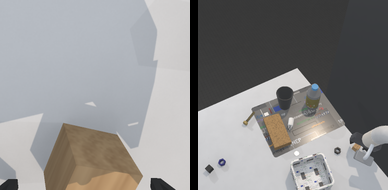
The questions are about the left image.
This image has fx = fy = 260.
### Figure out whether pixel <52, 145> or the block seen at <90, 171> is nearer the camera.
block seen at <90, 171>

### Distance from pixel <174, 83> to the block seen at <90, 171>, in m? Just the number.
0.053

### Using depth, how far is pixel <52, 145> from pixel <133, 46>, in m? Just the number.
0.052

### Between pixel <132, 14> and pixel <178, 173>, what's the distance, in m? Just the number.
0.087

